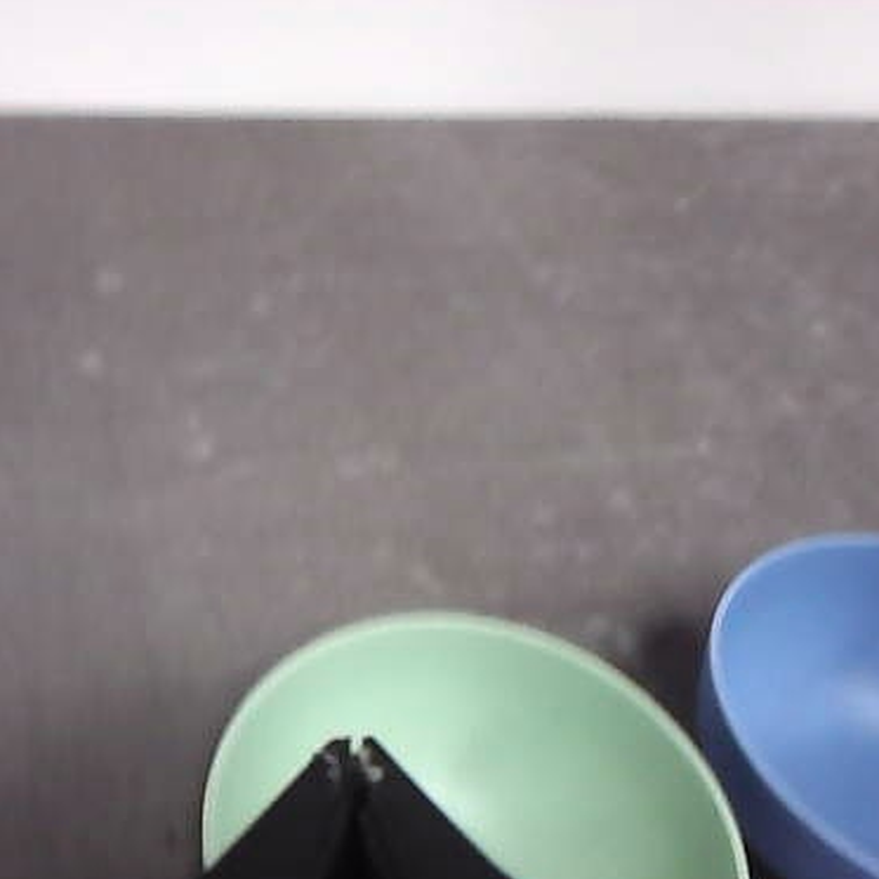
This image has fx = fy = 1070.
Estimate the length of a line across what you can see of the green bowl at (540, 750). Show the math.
True size ~ 14.6 cm
Edges: (236, 713), (739, 837)
Apparent size = sqrt((739 - 236)**2 + (837 - 713)**2) = 518 px
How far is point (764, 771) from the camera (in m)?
0.328
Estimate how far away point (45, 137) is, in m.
0.690
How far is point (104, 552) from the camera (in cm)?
44.4
